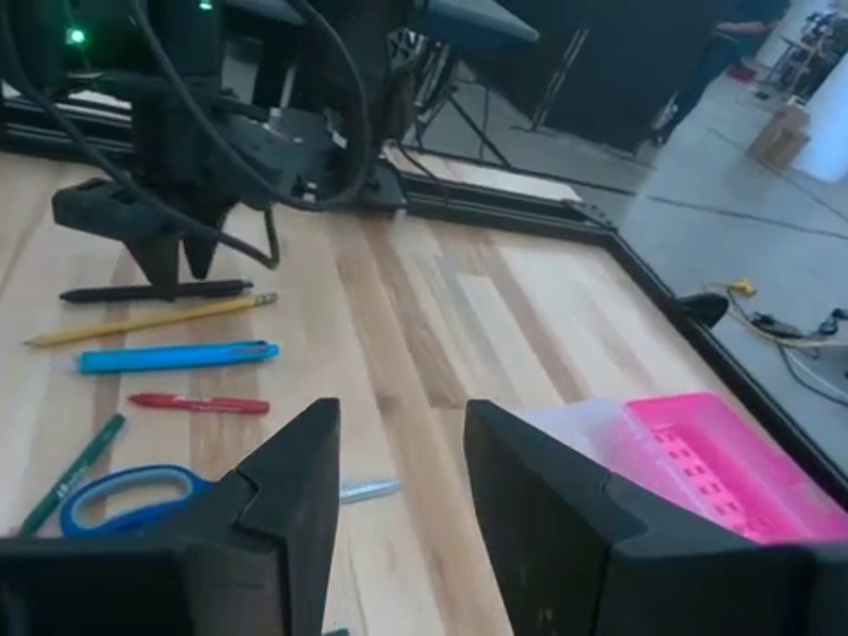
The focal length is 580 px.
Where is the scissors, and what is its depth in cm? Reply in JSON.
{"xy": [168, 476], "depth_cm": 32.1}
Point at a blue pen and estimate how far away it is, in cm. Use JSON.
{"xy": [184, 355], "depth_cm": 38.9}
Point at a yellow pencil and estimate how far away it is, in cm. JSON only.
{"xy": [264, 299], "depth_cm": 47.0}
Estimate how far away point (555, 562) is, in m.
0.070
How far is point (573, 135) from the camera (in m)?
4.052
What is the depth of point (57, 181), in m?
0.516
